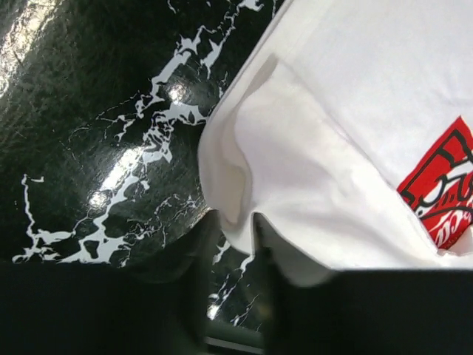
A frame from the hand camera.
Q: I need the approach-axis distance from the fingertips to the shirt at (347,111). (in centimeters)
A: Around 11.3 centimetres forward.
Q: Left or right: which way must the jaws travel to line up with the shirt at (347,111)?
A: Easy: right.
